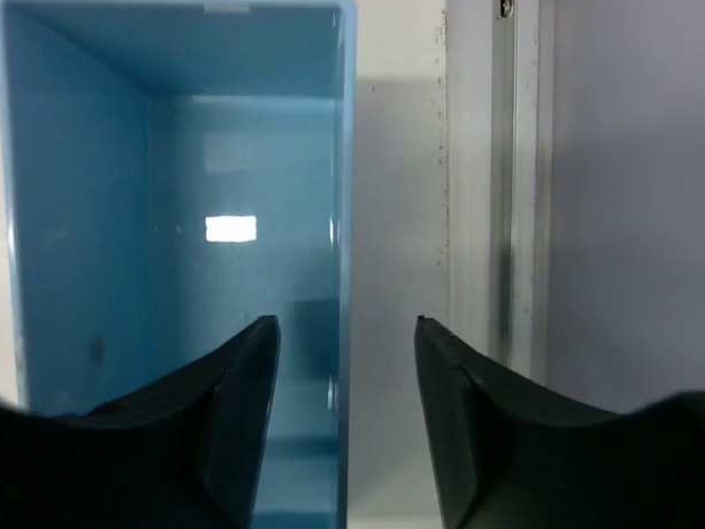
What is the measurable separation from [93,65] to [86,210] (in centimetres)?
4.1

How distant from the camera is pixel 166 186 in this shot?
15.9 cm

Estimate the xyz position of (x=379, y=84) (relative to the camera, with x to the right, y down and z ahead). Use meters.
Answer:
(0.010, -0.066, 0.165)

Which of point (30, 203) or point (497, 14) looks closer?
point (30, 203)

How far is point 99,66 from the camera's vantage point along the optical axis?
125mm

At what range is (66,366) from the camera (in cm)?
11.6

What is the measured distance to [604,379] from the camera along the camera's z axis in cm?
17.1

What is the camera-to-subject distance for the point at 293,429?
174 mm

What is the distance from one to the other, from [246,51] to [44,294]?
0.265ft

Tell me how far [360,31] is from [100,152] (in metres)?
0.099

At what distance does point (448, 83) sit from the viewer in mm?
167

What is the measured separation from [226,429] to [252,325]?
0.045m

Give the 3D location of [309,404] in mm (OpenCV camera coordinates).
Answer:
(-17, 54, 173)

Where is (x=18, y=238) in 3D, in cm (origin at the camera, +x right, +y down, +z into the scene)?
(-7.7, -0.6, 10.1)

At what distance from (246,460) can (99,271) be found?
0.071 meters

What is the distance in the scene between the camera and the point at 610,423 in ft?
0.137

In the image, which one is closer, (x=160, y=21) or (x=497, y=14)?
(x=160, y=21)

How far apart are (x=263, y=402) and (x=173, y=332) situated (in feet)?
0.193

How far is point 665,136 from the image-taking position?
0.137 meters

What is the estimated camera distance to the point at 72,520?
0.151 feet
